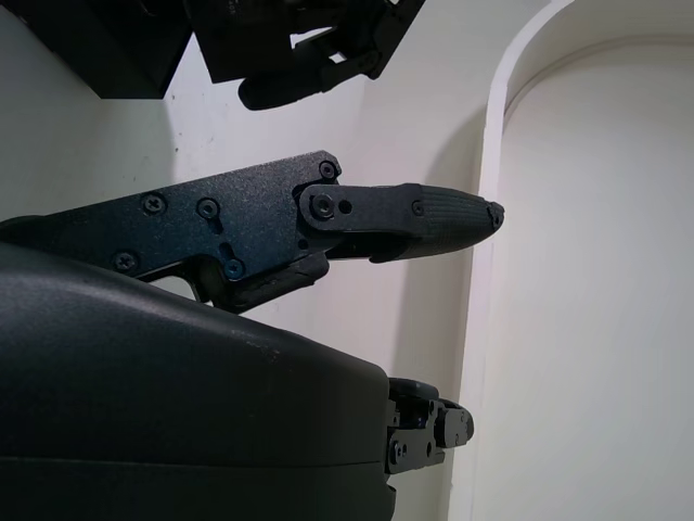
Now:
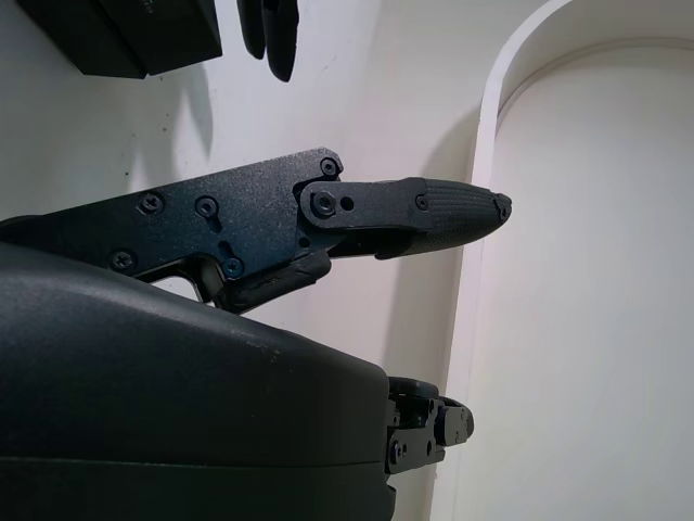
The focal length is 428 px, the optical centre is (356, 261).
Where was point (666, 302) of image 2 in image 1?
[678, 302]
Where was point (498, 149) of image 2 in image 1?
[503, 151]
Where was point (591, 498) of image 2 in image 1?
[608, 504]
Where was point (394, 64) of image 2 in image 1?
[396, 68]
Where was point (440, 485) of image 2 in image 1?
[456, 494]
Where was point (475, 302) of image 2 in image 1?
[486, 307]
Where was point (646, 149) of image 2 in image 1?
[654, 148]
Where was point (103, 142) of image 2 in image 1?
[119, 165]
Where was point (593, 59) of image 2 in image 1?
[597, 58]
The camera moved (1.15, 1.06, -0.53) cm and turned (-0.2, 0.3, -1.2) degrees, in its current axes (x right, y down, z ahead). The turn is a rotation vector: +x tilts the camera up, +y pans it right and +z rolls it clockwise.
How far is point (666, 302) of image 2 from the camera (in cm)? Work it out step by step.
Match in image 1: (678, 302)
Lens distortion: small
Without the rotation = (678, 302) rotated by (0.2, -0.3, 1.2) degrees = (673, 307)
Shift in x = 673 - 666 = 7 px, too small to triangulate
Depth by eye ≈ 86.6 cm
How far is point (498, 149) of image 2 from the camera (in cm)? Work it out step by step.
Match in image 1: (503, 151)
Lens distortion: small
Without the rotation = (503, 151) rotated by (0.2, -0.3, 1.2) degrees = (503, 153)
Shift in x = 503 - 498 = 5 px, too small to triangulate
Depth by eye ≈ 106.0 cm
